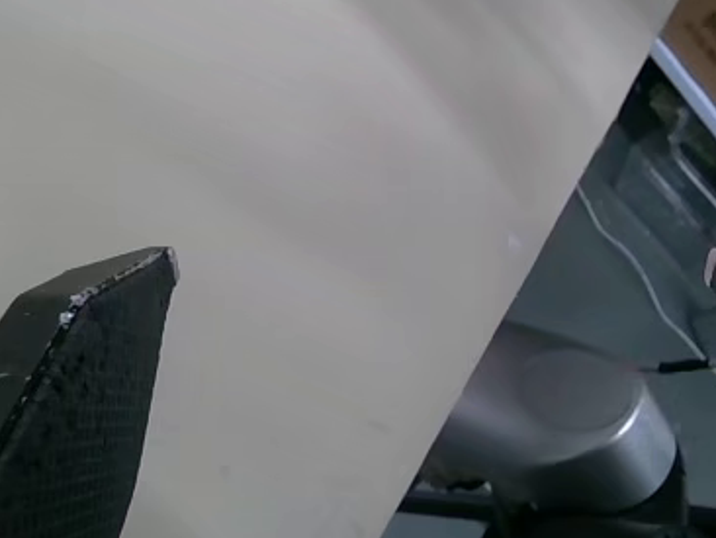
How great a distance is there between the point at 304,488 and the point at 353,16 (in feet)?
0.368

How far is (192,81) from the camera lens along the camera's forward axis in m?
0.147

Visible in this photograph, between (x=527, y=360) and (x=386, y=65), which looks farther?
(x=527, y=360)

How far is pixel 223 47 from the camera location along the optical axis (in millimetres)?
155

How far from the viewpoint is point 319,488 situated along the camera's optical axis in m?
0.131

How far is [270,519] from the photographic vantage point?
124mm

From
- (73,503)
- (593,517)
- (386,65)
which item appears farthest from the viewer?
(593,517)

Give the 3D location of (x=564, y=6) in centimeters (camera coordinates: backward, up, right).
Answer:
(-25.4, 8.9, 7.0)

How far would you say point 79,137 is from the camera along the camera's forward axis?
0.418 ft

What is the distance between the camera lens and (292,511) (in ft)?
0.416

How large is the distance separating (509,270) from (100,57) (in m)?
0.101

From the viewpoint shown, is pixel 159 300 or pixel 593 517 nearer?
pixel 159 300

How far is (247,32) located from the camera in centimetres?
16.1

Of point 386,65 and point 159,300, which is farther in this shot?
point 386,65

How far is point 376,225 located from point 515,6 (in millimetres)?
111

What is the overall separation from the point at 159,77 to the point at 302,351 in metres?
0.058

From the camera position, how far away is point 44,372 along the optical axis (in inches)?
2.66

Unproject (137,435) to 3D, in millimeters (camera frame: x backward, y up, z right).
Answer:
(-89, -19, -25)

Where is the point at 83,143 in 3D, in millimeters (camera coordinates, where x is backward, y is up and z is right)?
(-127, 21, -46)

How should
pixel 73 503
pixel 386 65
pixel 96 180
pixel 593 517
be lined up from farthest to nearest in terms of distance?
pixel 593 517
pixel 386 65
pixel 96 180
pixel 73 503

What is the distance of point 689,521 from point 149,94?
1.128 feet

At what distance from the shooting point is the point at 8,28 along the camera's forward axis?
12.7 cm
